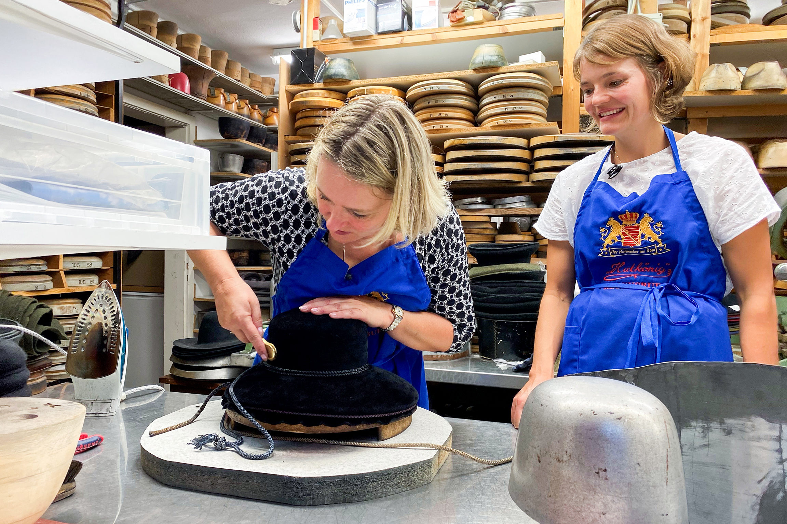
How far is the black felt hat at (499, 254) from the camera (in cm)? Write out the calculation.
Edge pixels: (467, 249), (538, 248)
Physical span parallel to the image plane ~ 29.3 cm
Span in the image = sqrt((538 - 467)**2 + (249 - 248)**2) = 71 px
Focal length ~ 530 px
Distance from the camera = focal length * physical span / span in the image = 530 * 29.3 / 71 = 218.7 cm
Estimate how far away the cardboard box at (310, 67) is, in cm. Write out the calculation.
Edge pixels: (291, 56), (327, 56)
Physical span parallel to the image plane ~ 20.2 cm
Span in the image = 327 - 291 = 36 px
Distance from the camera = focal length * physical span / span in the image = 530 * 20.2 / 36 = 297.4 cm
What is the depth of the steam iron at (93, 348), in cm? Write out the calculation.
Edge pixels: (102, 281), (96, 416)
Physical span parallel to the image plane ~ 28.2 cm
Span in the image = sqrt((102 - 96)**2 + (416 - 281)**2) = 135 px
Distance from the camera = focal length * physical span / span in the image = 530 * 28.2 / 135 = 110.7 cm
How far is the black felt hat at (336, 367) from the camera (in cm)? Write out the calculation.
Edge pixels: (232, 388), (417, 395)
Physical span parallel to the image plane ~ 30.1 cm
Span in the image = sqrt((417 - 232)**2 + (395 - 388)**2) = 185 px
Distance from the camera = focal length * physical span / span in the image = 530 * 30.1 / 185 = 86.2 cm
